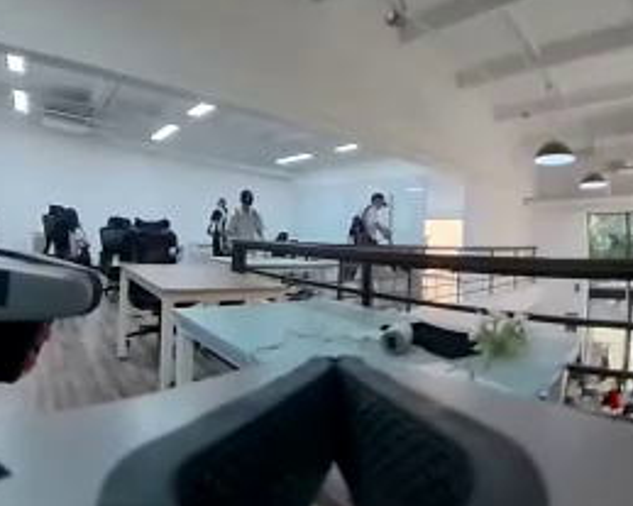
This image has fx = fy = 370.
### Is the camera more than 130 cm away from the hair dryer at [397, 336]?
Nope.

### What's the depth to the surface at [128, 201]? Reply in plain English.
Looks like 637 cm.

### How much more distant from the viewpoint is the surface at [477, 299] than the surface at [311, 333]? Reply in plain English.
Roughly 477 cm.

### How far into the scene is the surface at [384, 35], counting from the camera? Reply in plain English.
Depth: 397 cm.

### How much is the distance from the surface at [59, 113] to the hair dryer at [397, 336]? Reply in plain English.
Best guess: 688 cm.

